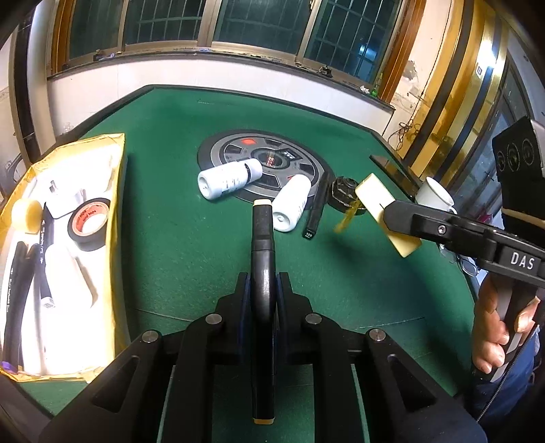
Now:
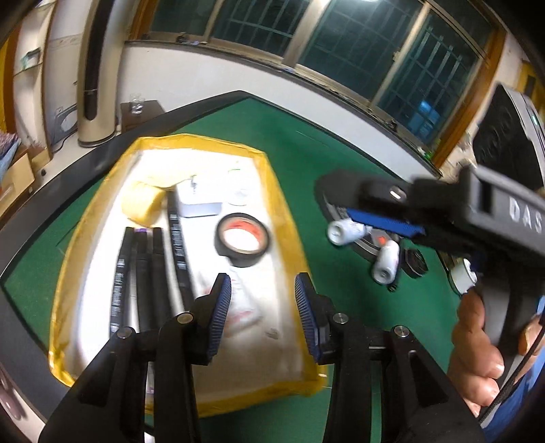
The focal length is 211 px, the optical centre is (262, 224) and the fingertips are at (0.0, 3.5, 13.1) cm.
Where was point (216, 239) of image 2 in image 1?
[69, 230]
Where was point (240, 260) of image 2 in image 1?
[92, 242]
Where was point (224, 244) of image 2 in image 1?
[75, 233]
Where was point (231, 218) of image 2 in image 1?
[83, 207]
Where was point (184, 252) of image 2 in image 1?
[44, 250]
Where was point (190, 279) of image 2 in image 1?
[45, 271]
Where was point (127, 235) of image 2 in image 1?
[17, 247]
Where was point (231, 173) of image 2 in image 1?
[96, 164]
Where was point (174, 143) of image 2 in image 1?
[54, 158]
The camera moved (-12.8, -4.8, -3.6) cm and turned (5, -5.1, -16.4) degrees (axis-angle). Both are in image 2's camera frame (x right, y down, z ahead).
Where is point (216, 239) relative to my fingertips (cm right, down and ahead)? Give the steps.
Match in image 1: (69, 230)
Lens distortion: too large to triangulate
Estimated depth ~ 19.4 cm
Right of the camera = (x - centre x) * depth / focal length = (216 - 262) * 19.4 / 211 = -4.2 cm
Down from the camera = (y - centre y) * depth / focal length = (239 - 224) * 19.4 / 211 = 1.4 cm
From the fingertips = (right, down, depth) - fingertips = (-4.2, 1.4, 19.4) - (0.0, 3.5, 13.1) = (-4.2, -2.1, 6.3) cm
Between the fingers? no
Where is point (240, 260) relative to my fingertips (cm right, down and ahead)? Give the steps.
Match in image 1: (92, 242)
Lens distortion: too large to triangulate
Estimated depth ~ 19.0 cm
Right of the camera = (x - centre x) * depth / focal length = (240 - 262) * 19.0 / 211 = -2.0 cm
Down from the camera = (y - centre y) * depth / focal length = (260 - 224) * 19.0 / 211 = 3.2 cm
From the fingertips = (right, down, depth) - fingertips = (-2.0, 3.2, 19.0) - (0.0, 3.5, 13.1) = (-2.0, -0.3, 5.9) cm
Between the fingers? no
